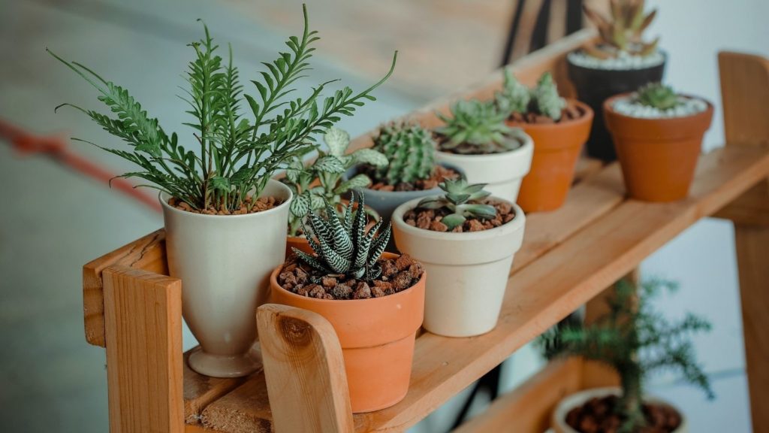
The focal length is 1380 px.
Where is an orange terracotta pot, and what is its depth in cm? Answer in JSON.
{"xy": [370, 339], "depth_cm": 86.5}
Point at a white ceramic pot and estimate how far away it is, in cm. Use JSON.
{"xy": [226, 278], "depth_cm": 90.6}
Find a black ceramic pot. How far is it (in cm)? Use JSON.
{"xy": [603, 91], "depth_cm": 138.3}
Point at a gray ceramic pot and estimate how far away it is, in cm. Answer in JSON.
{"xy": [392, 199], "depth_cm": 103.6}
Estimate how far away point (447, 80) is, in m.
1.604
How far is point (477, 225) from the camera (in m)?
0.965
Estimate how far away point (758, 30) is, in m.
1.775
